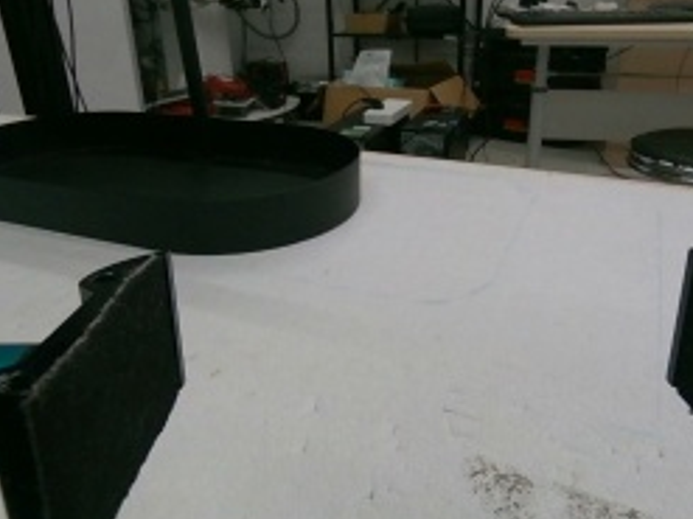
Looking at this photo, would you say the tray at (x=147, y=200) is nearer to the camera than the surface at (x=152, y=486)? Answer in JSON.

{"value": false}

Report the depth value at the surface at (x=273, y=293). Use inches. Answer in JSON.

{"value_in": 10.9}

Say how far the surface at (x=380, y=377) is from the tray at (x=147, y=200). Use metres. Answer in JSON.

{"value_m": 0.162}

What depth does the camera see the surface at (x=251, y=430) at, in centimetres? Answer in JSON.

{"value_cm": 19.5}

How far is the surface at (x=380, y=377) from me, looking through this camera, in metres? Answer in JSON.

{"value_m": 0.217}

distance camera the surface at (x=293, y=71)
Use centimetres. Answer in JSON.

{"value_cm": 330.8}

